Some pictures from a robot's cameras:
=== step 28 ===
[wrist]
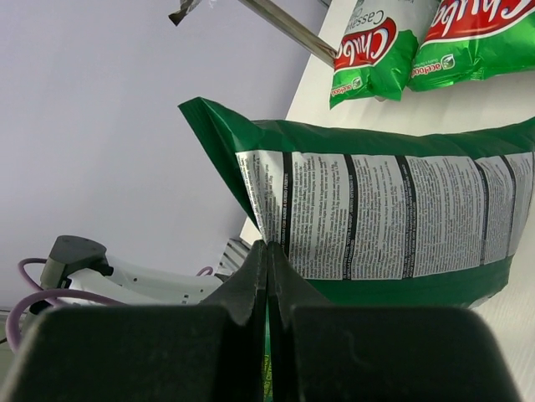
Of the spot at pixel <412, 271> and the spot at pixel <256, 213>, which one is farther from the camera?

spot at pixel <412, 271>

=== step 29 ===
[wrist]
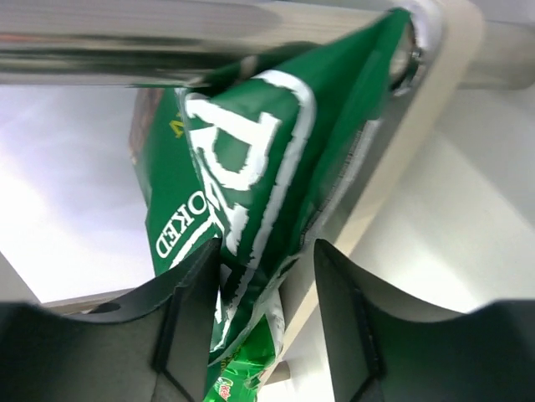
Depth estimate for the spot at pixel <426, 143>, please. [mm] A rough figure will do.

189

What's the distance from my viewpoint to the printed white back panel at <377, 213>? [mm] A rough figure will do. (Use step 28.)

166

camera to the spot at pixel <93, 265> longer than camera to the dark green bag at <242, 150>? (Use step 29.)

yes

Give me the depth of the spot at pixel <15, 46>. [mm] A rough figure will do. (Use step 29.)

75

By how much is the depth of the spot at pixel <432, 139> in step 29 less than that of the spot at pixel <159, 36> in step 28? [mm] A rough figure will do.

551

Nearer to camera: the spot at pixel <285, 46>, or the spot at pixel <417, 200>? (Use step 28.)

spot at pixel <417, 200>

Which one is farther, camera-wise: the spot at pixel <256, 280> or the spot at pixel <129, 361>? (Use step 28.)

spot at pixel <256, 280>

